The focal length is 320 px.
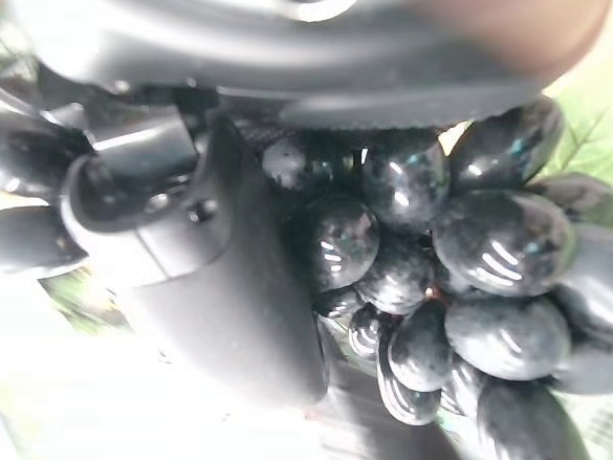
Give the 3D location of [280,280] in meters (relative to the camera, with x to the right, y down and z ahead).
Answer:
(-0.005, 0.010, 0.064)

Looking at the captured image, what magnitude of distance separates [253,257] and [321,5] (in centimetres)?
3.8

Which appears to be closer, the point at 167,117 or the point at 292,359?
the point at 167,117

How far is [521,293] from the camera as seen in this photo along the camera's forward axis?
0.203 ft

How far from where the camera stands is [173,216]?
1.75 inches

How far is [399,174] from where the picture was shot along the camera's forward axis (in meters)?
0.07

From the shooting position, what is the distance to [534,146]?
2.68 inches

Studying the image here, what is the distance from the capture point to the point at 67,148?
64 mm

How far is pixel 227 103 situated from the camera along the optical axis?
4.9 centimetres

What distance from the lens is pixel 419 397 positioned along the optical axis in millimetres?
89

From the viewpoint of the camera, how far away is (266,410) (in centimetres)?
7.5

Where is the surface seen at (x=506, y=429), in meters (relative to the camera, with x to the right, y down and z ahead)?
(0.043, 0.043, 0.066)

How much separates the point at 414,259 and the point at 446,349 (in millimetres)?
27

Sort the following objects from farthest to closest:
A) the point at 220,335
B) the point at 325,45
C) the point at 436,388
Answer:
the point at 436,388
the point at 220,335
the point at 325,45

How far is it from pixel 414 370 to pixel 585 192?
0.06 metres

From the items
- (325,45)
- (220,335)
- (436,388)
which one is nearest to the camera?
(325,45)

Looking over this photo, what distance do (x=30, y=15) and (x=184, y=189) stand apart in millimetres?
25

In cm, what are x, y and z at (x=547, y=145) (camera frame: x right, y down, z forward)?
(5.1, -1.8, 6.9)

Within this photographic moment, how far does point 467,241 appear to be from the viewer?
0.06 m

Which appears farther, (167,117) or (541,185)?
(541,185)

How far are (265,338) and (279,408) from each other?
25mm

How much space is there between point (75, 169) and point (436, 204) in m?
0.07

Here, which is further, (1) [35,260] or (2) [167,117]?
(1) [35,260]
